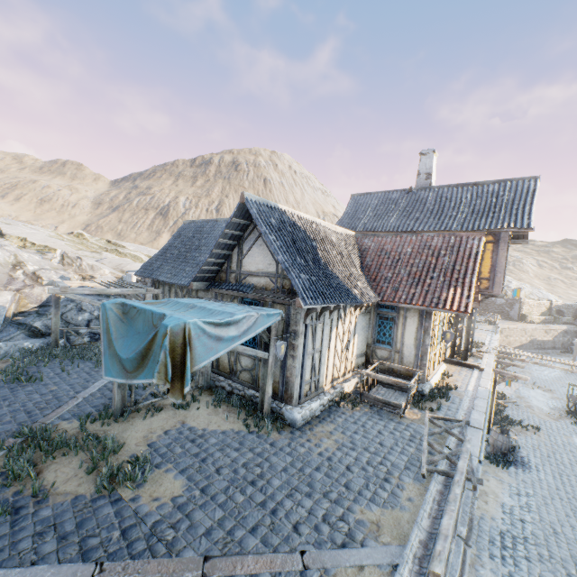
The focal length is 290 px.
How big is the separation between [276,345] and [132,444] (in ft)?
13.1

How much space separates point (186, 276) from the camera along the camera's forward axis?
11.7 meters

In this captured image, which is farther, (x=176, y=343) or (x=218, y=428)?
(x=218, y=428)

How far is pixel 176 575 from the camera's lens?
3.92m

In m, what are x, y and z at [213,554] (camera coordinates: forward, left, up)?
(4.27, 1.11, -3.93)

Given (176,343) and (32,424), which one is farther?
(32,424)

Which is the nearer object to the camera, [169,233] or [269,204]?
[269,204]

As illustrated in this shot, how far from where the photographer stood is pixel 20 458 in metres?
5.53

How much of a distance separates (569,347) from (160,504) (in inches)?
1996

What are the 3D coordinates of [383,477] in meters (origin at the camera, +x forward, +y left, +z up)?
(6.21, -2.05, -4.07)

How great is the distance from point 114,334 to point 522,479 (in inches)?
612

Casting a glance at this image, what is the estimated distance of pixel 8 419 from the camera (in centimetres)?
715

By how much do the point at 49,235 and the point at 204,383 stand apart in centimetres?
2438

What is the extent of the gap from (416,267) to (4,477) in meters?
13.1

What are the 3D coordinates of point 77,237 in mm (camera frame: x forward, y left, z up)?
(27172, 19827, 4798)

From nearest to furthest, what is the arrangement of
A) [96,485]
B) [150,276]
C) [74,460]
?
[96,485], [74,460], [150,276]

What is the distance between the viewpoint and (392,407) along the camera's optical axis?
30.1 ft

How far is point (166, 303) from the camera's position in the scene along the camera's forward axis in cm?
815

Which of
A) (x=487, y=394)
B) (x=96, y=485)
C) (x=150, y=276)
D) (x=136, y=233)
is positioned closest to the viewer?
(x=96, y=485)

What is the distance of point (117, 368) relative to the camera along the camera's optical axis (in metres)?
6.79

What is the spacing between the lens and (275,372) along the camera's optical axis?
8617mm

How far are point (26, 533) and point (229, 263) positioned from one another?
763cm

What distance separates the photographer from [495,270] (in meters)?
13.9
